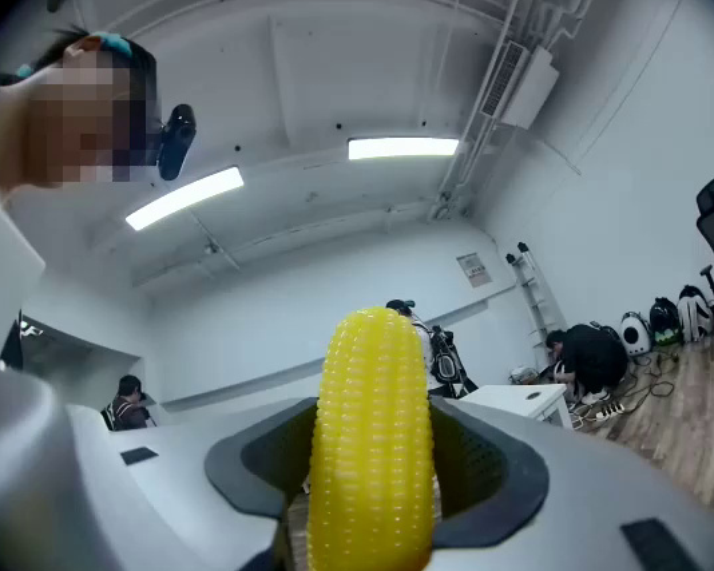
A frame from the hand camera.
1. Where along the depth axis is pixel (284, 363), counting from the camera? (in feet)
Around 7.5 ft
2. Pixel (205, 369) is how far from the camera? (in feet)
Around 7.2 ft
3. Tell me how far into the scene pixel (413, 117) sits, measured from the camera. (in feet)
Around 6.4 ft
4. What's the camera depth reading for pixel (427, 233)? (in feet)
Around 10.4 ft
